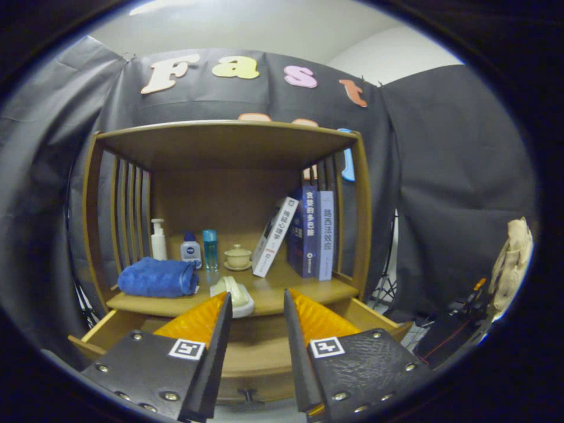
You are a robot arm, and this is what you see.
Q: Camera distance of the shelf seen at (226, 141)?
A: about 39.2 cm
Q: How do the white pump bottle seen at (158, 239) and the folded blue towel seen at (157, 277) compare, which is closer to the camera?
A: the folded blue towel
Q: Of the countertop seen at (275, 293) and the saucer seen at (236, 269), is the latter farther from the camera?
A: yes
